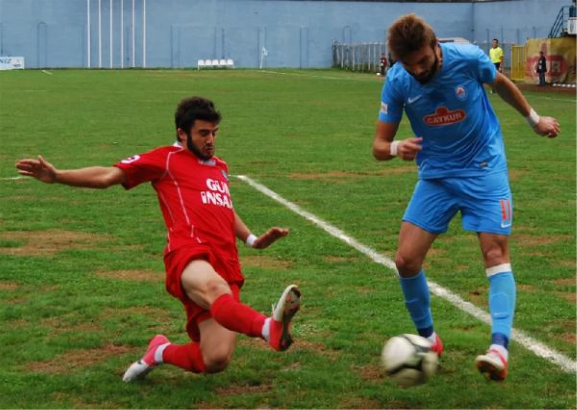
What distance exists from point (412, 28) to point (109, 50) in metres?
75.3

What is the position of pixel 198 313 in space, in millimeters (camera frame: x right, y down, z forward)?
(-511, 615, 6285)

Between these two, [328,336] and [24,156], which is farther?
[24,156]

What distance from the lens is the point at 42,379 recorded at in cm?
645

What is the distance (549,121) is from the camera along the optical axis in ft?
22.7

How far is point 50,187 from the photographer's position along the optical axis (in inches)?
597

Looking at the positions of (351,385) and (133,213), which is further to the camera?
(133,213)

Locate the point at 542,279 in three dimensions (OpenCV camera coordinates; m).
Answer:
(2.14, 0.62, 9.28)

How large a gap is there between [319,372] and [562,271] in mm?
3766

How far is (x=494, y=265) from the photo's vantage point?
634 cm

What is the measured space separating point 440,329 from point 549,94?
35.8 m

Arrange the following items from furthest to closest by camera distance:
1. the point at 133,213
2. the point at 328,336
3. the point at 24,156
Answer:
the point at 24,156
the point at 133,213
the point at 328,336

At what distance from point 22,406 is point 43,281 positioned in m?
3.36

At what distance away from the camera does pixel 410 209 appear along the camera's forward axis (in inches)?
264

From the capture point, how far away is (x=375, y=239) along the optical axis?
11.2m

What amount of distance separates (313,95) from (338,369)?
112 feet

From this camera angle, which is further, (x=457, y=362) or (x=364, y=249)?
(x=364, y=249)

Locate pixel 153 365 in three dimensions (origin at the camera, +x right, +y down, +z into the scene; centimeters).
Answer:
(-78, 93, 642)

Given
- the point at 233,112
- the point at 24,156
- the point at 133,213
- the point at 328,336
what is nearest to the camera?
the point at 328,336

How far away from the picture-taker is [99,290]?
890cm

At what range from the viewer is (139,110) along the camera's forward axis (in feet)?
101

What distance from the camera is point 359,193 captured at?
14.5 meters

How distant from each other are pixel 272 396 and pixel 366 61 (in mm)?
73115
